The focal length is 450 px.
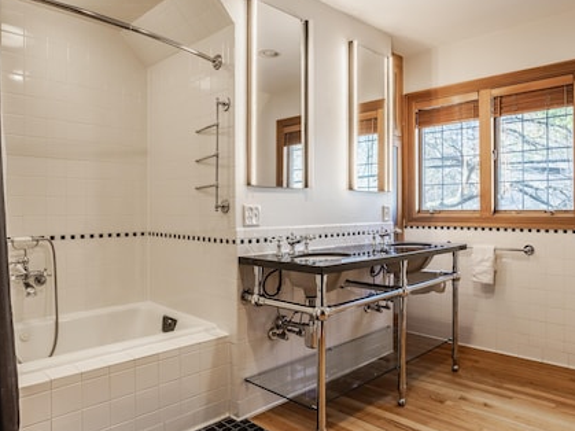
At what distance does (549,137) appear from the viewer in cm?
312

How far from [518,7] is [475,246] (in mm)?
1687

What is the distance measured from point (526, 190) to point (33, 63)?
3.41m

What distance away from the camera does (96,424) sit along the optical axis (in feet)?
6.45

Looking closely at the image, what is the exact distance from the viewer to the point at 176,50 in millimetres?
2917

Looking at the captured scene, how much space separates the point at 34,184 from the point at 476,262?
121 inches

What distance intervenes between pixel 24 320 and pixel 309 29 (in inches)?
97.0

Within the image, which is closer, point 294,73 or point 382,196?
point 294,73

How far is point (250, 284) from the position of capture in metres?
2.46

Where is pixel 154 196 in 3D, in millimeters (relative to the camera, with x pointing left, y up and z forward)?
(936, 132, 3166)

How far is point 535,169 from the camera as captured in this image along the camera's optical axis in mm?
3192

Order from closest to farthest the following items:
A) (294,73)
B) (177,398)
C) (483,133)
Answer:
(177,398), (294,73), (483,133)

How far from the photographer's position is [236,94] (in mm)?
2416

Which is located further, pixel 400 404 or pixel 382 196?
pixel 382 196

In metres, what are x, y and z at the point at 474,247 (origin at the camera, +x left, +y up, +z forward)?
(-1.43, -0.24, 3.38)

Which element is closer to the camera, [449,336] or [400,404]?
[400,404]

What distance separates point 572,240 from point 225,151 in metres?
2.40

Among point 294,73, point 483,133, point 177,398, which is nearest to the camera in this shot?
point 177,398

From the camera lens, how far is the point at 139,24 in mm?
2826

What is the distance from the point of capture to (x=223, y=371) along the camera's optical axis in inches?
95.2

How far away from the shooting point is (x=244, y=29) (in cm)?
245

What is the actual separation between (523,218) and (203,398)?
2.51 meters

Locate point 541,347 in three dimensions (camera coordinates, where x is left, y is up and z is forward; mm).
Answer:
(-1816, -945, 3164)
